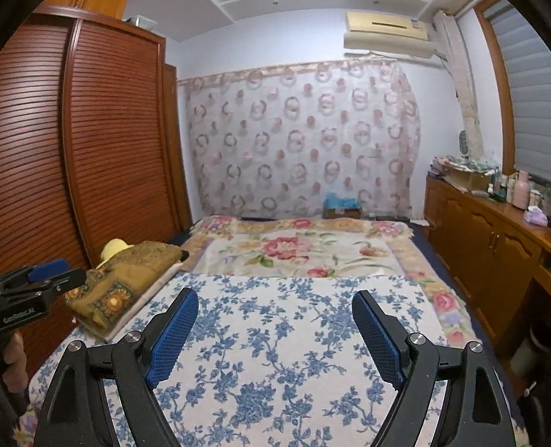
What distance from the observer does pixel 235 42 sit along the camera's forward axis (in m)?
1.735

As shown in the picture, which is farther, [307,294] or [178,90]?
[178,90]

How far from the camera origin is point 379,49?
4.733ft

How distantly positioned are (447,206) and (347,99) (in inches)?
49.93

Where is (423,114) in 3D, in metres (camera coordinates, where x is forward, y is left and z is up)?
(1.625, -1.397, 1.042)

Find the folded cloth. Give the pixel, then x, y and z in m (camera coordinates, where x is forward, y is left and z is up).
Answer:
(134,269), at (0.416, 0.306, -0.098)

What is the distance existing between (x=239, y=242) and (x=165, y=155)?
0.724 m

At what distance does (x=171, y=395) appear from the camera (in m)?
0.211

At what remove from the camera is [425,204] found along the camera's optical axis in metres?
1.909

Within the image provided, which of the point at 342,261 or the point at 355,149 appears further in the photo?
the point at 355,149

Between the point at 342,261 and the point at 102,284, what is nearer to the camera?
the point at 102,284

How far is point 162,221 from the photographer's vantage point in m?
1.258

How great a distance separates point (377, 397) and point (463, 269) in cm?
156.4

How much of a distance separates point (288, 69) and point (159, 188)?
1.563 metres

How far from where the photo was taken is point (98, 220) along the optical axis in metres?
0.797

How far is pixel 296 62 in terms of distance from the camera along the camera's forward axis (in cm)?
171.0

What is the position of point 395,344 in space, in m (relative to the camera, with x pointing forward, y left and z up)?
(0.067, -0.045, -0.045)

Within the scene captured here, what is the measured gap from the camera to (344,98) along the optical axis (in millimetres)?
1756
